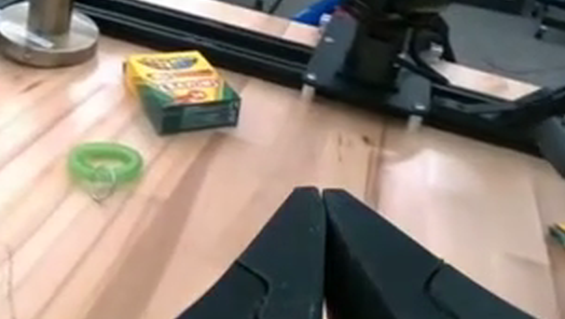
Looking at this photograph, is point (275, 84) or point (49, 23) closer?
point (49, 23)

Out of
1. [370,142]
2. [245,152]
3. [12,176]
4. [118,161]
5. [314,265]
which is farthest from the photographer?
[370,142]

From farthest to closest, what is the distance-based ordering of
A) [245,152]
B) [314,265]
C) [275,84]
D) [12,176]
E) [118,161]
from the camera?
[275,84]
[245,152]
[118,161]
[12,176]
[314,265]

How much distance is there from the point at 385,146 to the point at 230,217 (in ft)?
0.601

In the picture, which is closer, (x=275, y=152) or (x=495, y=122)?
(x=275, y=152)

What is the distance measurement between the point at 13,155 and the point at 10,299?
0.138 metres

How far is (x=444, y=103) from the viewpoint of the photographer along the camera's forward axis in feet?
1.945

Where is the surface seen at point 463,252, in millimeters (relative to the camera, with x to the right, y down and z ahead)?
(130, 66, 443)

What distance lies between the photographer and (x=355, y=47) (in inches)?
22.87

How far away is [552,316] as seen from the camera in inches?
15.98

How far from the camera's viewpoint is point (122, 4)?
665 mm

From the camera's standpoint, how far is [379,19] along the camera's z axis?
1.786 ft

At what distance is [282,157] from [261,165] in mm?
22

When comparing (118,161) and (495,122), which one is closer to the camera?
(118,161)

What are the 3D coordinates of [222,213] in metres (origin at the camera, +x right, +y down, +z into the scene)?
(-0.042, 0.037, 0.427)

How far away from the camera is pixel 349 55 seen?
594 millimetres

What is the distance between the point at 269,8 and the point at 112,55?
8.628ft

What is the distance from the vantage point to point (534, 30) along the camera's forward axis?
363.4 centimetres

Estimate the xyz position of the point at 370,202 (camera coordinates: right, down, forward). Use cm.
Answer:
(6.7, 3.2, 47.4)

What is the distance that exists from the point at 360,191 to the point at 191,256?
15.7 centimetres

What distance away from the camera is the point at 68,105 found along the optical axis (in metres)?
0.503

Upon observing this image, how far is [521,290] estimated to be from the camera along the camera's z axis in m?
0.423

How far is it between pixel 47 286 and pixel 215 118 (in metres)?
0.212
